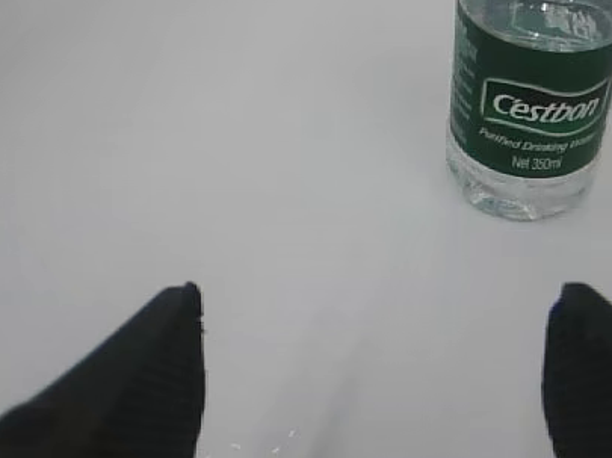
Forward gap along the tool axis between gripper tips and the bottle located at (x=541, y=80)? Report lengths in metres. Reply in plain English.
Looks like 0.120 meters.

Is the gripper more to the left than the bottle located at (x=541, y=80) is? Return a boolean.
true

